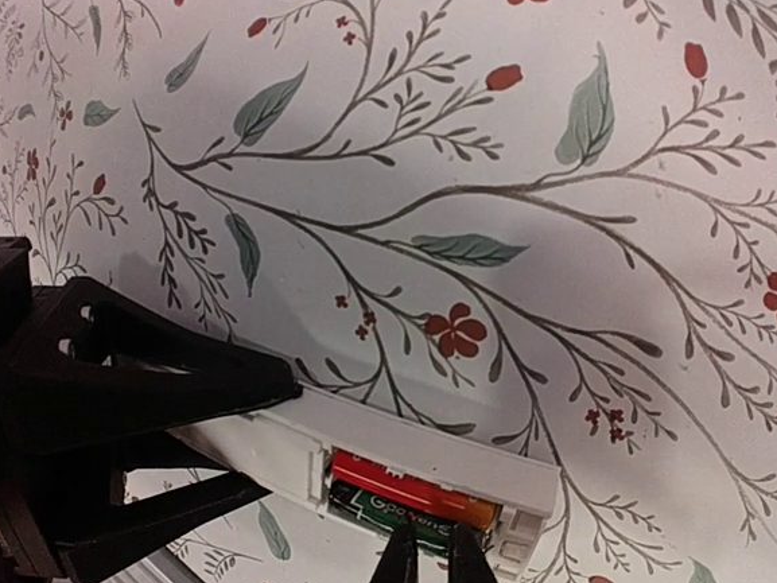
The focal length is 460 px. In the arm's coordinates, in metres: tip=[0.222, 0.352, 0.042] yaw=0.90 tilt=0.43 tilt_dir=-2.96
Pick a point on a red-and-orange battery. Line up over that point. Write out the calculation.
Red-and-orange battery: pixel (415, 493)
Spot straight below the gripper: (445, 514)
Offset right in the picture ≈ -0.008 m
Offset up in the picture ≈ 0.005 m
Picture right, in the arm's axes = (cos(yaw), sin(yaw)) = (cos(0.90), sin(0.90)) = (0.622, 0.783)
Picture up, in the arm's axes = (-sin(yaw), cos(yaw)) = (-0.783, 0.622)
Move = offset right · picture right + offset up · picture up = -0.008 · (0.622, 0.783) + 0.005 · (-0.783, 0.622) = (-0.009, -0.003) m
New position = tip + move = (0.222, 0.352) + (-0.009, -0.003) = (0.213, 0.349) m
Distance to move = √((-0.009)² + (-0.003)²) = 0.009 m
Lined up before moving (within 0.02 m)? 0.009 < 0.02, so yes
